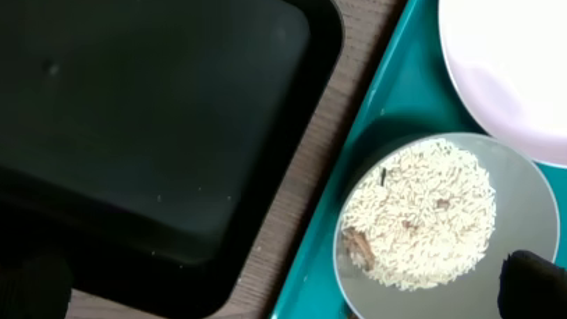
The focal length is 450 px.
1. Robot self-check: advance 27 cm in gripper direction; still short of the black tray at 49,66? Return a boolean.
False
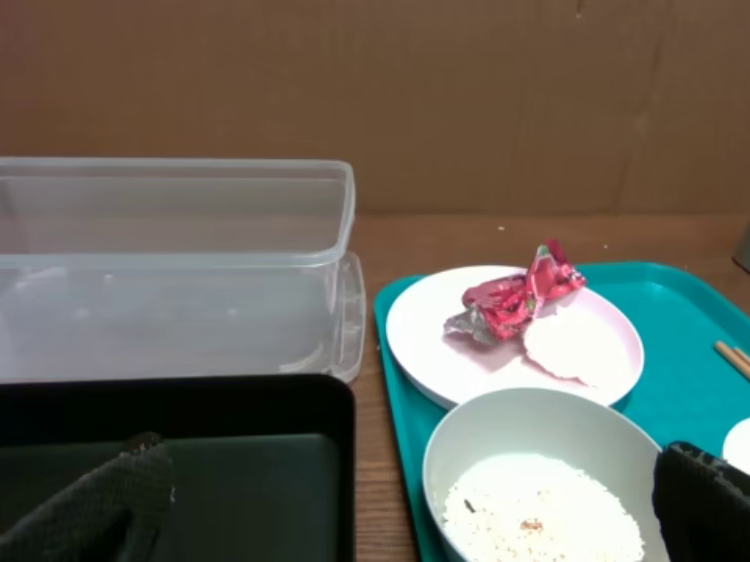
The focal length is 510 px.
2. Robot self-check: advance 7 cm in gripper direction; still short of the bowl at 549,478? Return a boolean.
True
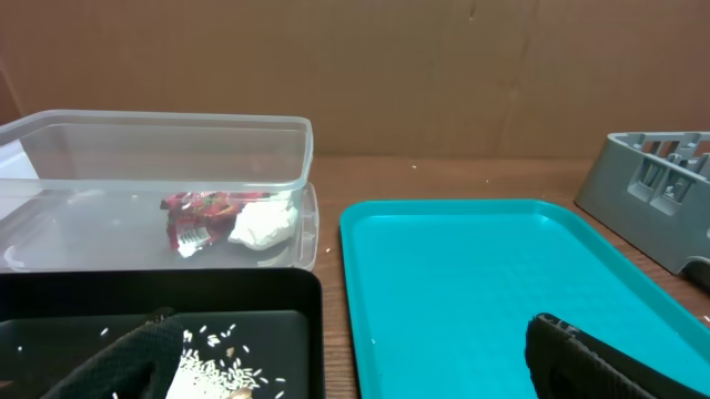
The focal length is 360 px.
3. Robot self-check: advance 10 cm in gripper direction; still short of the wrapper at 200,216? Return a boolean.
True
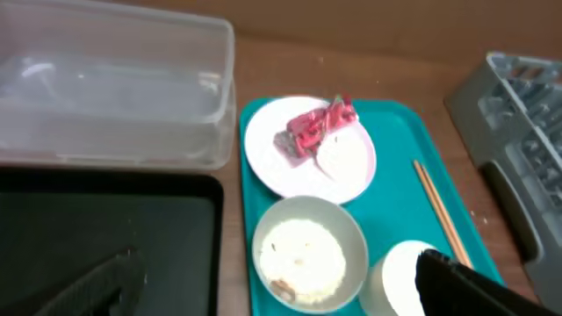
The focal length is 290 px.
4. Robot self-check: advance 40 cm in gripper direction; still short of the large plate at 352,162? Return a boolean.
False
